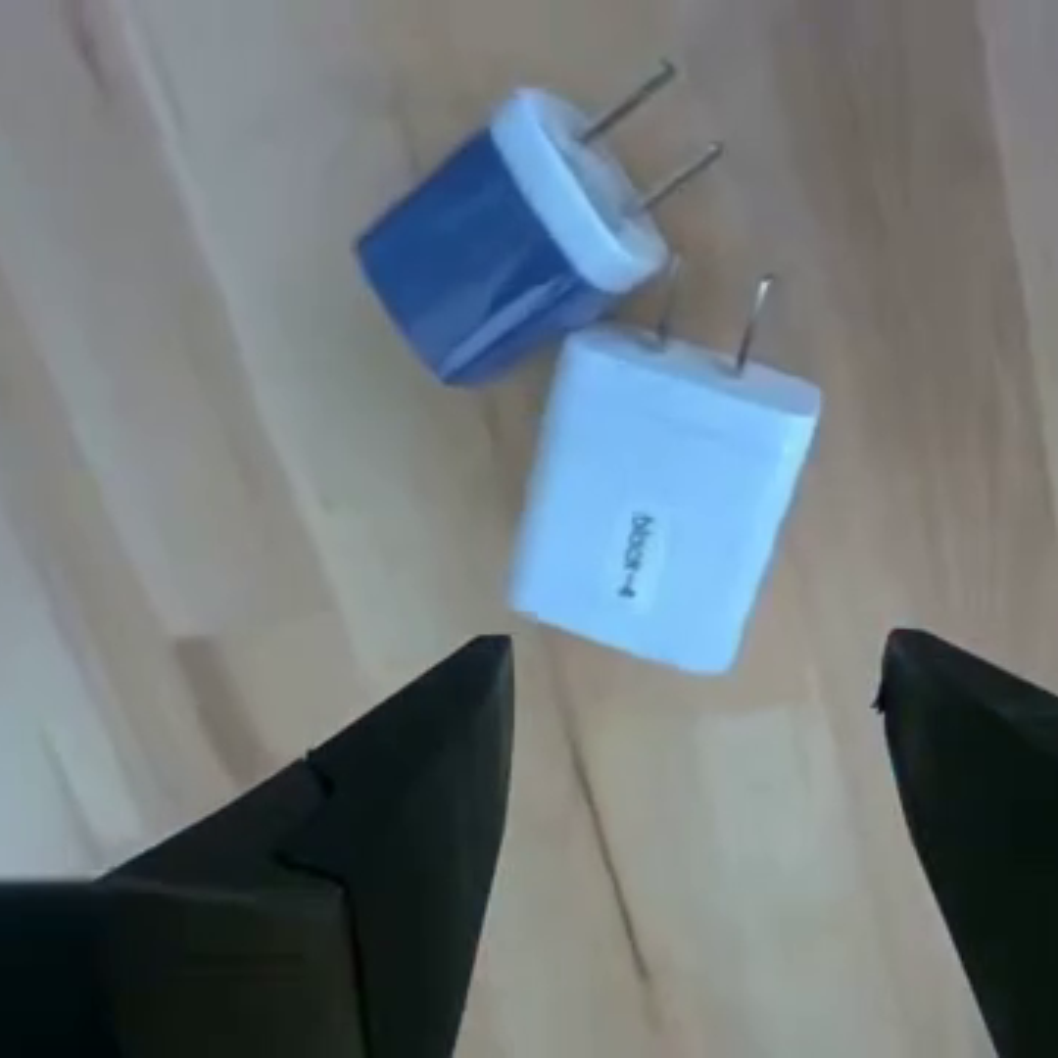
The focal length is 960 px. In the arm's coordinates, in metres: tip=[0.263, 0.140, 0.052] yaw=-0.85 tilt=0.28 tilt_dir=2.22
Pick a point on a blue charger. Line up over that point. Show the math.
Blue charger: pixel (518, 245)
Going straight down, the gripper lands at: (770, 572)
Error right in the image ≈ -0.036 m
Error up in the image ≈ 0.046 m
Image right, in the arm's axes = (cos(yaw), sin(yaw)) = (cos(-0.85), sin(-0.85)) = (0.660, -0.751)
Image up, in the arm's axes = (-sin(yaw), cos(yaw)) = (0.751, 0.660)
Move = error right × image right + error up × image up = -0.036 × (0.660, -0.751) + 0.046 × (0.751, 0.660) = (0.011, 0.057) m
Goal = tip + move = (0.263, 0.140) + (0.011, 0.057) = (0.274, 0.197) m
Length of the move = √(0.011² + 0.057²) = 0.058 m
Already lined up (within 0.02 m)? 0.058 ≥ 0.02, so no
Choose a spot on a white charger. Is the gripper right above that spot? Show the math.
White charger: pixel (674, 424)
Going straight down, the gripper lands at: (770, 572)
Error right in the image ≈ -0.014 m
Error up in the image ≈ 0.022 m
Image right, in the arm's axes = (cos(yaw), sin(yaw)) = (cos(-0.85), sin(-0.85)) = (0.660, -0.751)
Image up, in the arm's axes = (-sin(yaw), cos(yaw)) = (0.751, 0.660)
Move = error right × image right + error up × image up = -0.014 × (0.660, -0.751) + 0.022 × (0.751, 0.660) = (0.007, 0.025) m
Goal = tip + move = (0.263, 0.140) + (0.007, 0.025) = (0.270, 0.165) m
Length of the move = √(0.007² + 0.025²) = 0.026 m
Lined up (within 0.02 m)? 0.026 ≥ 0.02, so no
